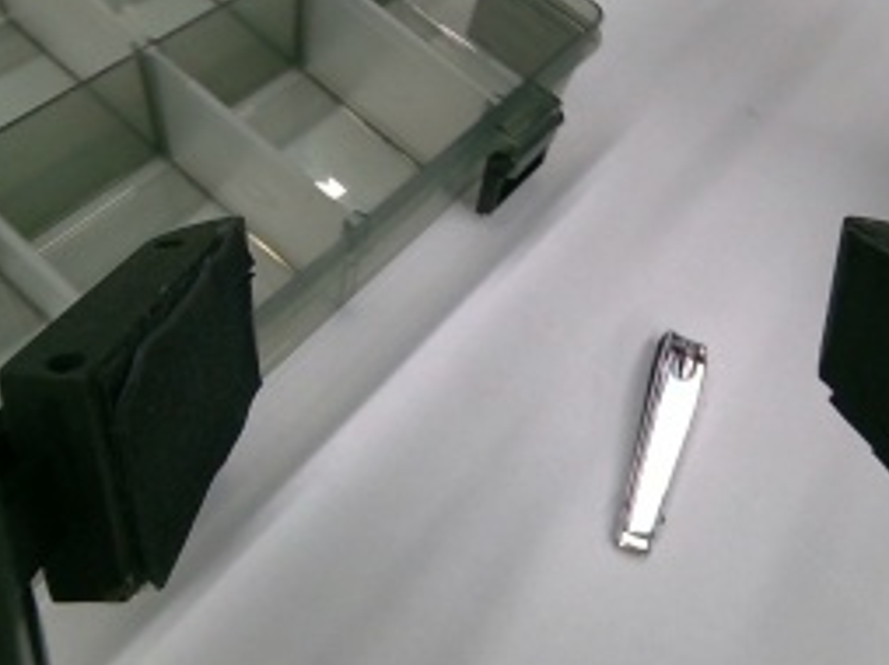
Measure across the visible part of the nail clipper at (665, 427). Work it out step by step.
Actual size ≈ 5.4 cm
Edges: (638, 550), (685, 338)
Size in pixels = √((685 − 638)² + (550 − 338)²) = 217 px
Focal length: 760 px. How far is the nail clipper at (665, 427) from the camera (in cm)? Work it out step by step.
Distance from the camera = focal length × actual size / size in pixels = 760 × 5.4 / 217 = 18.9 cm
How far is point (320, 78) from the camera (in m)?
0.22
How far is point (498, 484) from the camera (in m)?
0.18
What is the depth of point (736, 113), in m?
0.26
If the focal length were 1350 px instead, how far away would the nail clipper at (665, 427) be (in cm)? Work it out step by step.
Distance from the camera = focal length × actual size / size in pixels = 1350 × 5.4 / 217 = 33.6 cm
